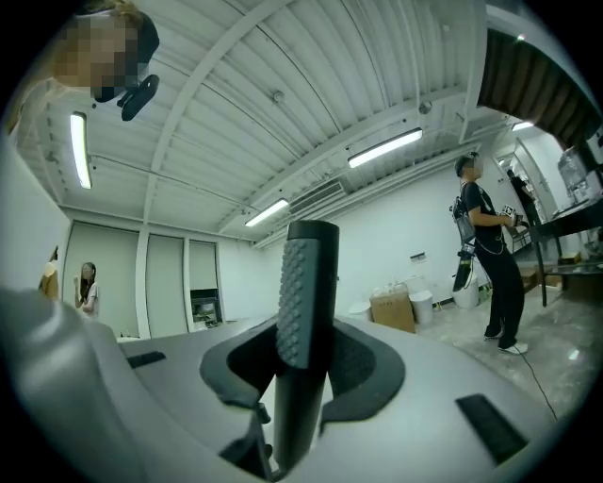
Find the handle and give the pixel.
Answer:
(303,311)

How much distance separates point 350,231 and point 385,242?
79.9 centimetres

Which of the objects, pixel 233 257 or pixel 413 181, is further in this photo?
pixel 233 257

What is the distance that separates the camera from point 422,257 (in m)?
2.245

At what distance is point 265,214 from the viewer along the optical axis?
9.178 ft

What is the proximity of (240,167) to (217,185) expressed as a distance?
1.947 feet

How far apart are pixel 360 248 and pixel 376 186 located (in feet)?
4.370

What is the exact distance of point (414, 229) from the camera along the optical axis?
2389 mm

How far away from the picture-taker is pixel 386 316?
1.783m

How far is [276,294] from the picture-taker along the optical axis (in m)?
4.087

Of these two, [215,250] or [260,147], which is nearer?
[260,147]

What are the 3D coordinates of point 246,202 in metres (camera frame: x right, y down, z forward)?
(-1.163, -0.786, 2.715)

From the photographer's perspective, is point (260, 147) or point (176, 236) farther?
point (176, 236)

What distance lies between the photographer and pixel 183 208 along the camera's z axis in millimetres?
2373

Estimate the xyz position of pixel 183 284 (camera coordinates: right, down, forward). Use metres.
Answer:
(-2.647, 0.955, 2.498)

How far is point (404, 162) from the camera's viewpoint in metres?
2.415

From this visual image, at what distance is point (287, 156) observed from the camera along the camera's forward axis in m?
1.969

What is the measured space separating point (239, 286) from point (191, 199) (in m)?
2.447
